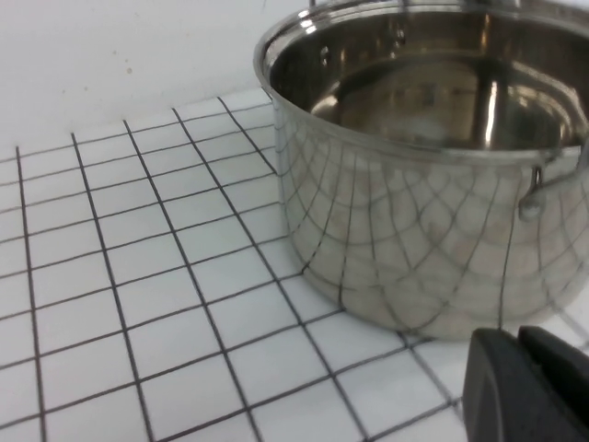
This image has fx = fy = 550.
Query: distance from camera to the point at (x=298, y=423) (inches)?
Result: 11.0 in, roughly.
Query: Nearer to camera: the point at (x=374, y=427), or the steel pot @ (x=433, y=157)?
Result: The steel pot @ (x=433, y=157) is in front.
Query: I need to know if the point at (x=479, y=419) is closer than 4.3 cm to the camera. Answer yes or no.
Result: no
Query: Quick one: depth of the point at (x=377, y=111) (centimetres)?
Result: Roughly 43.3 cm from the viewpoint.
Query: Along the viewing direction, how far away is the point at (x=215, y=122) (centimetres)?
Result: It's 53.0 cm away.
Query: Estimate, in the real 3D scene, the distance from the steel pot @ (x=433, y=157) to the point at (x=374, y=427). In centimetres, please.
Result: Somewhere around 13.8 cm.
